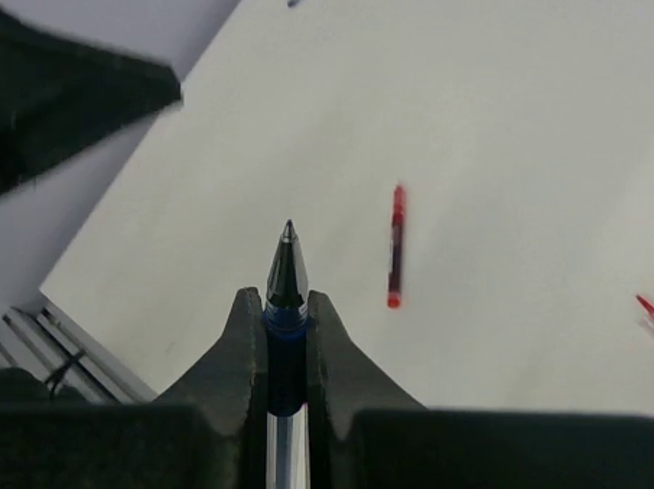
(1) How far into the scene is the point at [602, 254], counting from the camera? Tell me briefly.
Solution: The camera is separated from the point at [602, 254] by 39.8 cm.
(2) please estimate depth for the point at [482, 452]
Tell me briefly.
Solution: From where the picture was taken, the point at [482, 452] is about 3.4 cm away.
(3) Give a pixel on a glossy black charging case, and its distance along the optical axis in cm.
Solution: I can't answer that: there isn't a glossy black charging case in the photo.
